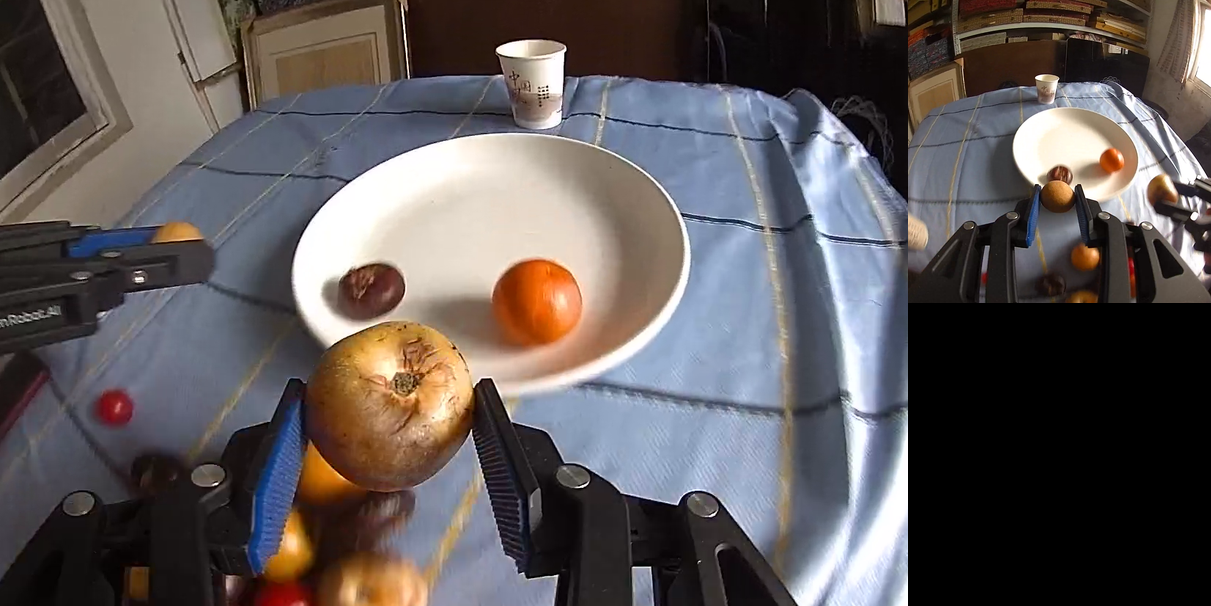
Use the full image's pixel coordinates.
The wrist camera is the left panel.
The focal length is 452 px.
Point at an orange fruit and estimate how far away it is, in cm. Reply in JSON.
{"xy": [537, 300], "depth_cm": 21.4}
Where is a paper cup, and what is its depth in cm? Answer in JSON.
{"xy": [530, 83], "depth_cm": 40.8}
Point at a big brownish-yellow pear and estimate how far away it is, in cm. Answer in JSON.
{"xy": [390, 414], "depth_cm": 10.4}
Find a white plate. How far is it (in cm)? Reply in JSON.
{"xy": [646, 188], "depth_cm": 27.8}
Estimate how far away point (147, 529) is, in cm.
6.1
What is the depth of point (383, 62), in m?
1.268
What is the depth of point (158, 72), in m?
1.260
